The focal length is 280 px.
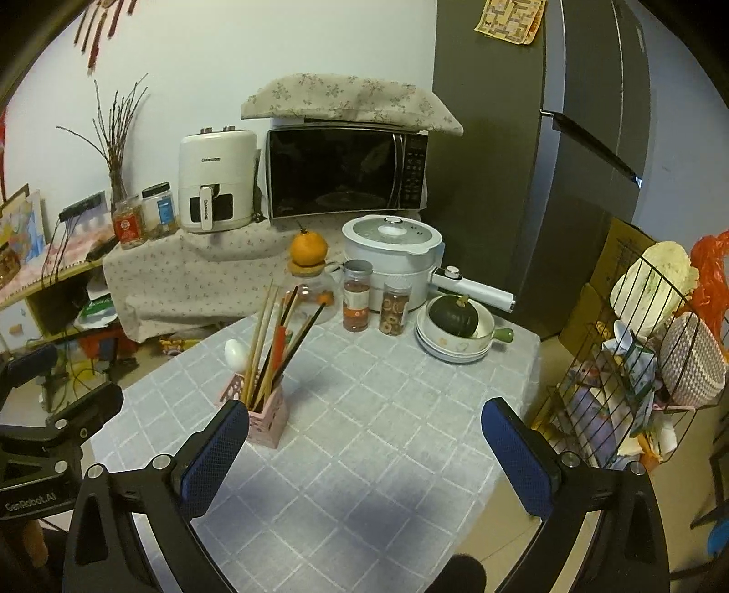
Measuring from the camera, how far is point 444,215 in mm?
974

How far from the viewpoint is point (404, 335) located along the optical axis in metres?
0.614

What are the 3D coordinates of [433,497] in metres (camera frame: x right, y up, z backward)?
(0.095, -0.250, -0.332)

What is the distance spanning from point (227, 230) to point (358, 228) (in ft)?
1.254

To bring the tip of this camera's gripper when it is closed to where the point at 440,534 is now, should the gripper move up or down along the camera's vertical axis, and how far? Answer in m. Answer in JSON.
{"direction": "down", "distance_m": 0.248}

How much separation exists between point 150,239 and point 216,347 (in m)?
0.436

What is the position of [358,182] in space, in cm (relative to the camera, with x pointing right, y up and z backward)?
(-2.0, 37.3, -69.4)

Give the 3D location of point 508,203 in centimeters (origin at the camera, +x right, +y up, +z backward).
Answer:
(40.5, 33.4, -67.9)

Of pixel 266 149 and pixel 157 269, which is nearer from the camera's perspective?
pixel 266 149

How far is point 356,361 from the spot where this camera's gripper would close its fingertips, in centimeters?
41.5

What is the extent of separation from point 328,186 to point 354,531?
0.739m

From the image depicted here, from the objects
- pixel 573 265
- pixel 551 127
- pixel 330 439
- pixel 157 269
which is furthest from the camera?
pixel 573 265

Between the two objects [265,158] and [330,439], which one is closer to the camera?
[330,439]

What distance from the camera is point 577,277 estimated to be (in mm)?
814

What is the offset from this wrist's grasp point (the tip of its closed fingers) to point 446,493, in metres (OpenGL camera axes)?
(0.114, -0.210, -0.208)

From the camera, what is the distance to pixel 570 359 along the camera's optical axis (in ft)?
3.063

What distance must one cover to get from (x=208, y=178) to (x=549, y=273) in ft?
3.319

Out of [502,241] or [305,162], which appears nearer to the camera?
[305,162]

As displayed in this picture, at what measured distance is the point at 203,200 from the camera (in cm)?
57.0

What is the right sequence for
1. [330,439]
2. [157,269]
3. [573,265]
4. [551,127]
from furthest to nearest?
[573,265] > [157,269] > [551,127] > [330,439]

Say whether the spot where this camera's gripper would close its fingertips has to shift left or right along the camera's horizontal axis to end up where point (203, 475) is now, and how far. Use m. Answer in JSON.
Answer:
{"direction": "left", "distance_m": 0.052}

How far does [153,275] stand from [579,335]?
1539 mm

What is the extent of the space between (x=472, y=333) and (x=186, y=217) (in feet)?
2.600

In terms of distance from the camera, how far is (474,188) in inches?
31.10

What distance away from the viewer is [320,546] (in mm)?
270

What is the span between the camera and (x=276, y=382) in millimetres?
360

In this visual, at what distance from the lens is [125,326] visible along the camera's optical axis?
25.31 inches
